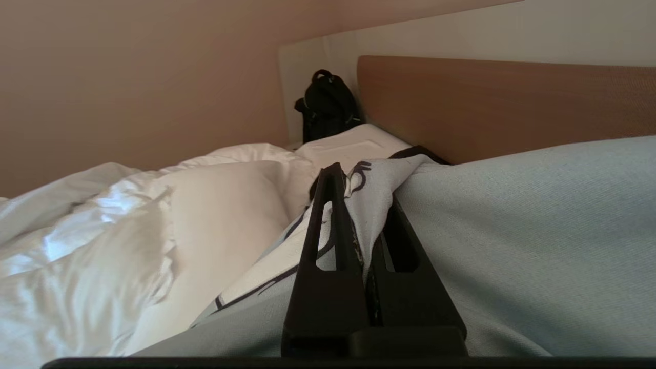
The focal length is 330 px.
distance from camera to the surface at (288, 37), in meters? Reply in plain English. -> The surface at (288, 37) lies at roughly 2.11 meters from the camera.
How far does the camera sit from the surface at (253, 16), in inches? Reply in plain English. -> From where the picture was taken, the surface at (253, 16) is about 79 inches away.
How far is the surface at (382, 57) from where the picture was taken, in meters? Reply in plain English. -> In this image, the depth of the surface at (382, 57) is roughly 1.34 meters.
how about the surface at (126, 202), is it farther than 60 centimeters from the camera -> yes
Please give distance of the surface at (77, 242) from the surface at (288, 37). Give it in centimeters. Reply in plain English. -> The distance from the surface at (77, 242) to the surface at (288, 37) is 164 centimeters.
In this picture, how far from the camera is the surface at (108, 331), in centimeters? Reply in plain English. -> Relative to the camera, the surface at (108, 331) sits at a depth of 71 centimeters.
